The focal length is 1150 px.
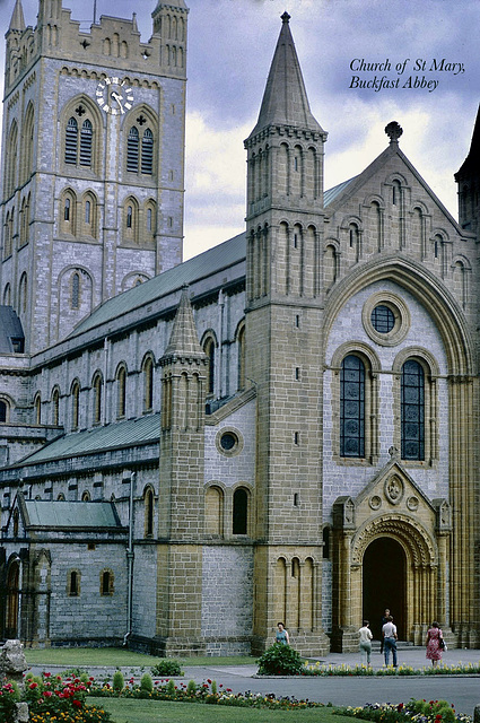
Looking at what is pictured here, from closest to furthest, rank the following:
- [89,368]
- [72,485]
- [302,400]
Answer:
1. [302,400]
2. [72,485]
3. [89,368]

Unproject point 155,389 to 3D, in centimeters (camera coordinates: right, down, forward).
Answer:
(-450, 147, 6094)

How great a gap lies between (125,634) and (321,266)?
687 inches

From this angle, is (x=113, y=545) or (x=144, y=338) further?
(x=144, y=338)

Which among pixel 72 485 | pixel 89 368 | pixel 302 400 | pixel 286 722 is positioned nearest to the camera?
pixel 286 722

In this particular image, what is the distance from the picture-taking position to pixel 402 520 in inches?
1884

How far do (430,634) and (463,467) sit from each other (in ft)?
41.2

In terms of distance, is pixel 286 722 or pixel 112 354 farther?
pixel 112 354

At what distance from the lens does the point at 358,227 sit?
1916 inches

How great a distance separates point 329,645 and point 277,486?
6614 mm

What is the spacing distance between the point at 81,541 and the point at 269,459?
945cm

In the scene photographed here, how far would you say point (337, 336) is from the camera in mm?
48281

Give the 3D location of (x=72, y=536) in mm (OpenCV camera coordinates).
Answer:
(-7112, 7424, 48844)

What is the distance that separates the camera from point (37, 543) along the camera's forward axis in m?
48.1

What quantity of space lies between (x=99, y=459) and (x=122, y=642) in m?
11.2

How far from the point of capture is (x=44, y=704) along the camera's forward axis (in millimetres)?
22953

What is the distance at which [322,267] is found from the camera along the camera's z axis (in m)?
47.3

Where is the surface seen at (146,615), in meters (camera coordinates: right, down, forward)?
(-3.81, 10.32, 46.72)

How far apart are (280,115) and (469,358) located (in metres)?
13.5

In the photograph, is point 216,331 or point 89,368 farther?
point 89,368

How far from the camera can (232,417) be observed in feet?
150

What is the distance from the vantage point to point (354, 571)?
4656 cm

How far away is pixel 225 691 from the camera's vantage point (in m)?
29.8
